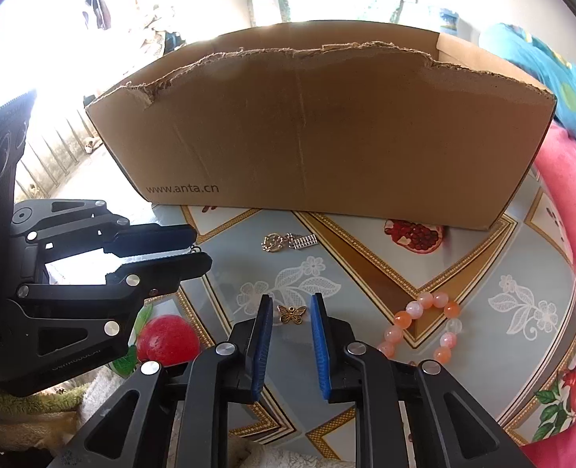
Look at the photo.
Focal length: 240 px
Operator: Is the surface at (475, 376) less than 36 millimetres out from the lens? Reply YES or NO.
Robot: NO
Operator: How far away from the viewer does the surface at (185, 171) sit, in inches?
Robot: Around 5.7 inches.
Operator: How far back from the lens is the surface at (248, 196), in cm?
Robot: Maybe 15.6 centimetres.
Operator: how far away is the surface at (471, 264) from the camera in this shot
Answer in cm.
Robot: 12.3 centimetres from the camera.
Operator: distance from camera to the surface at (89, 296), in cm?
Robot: Depth: 7.5 centimetres.
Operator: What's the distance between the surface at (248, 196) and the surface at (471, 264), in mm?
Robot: 152 millimetres
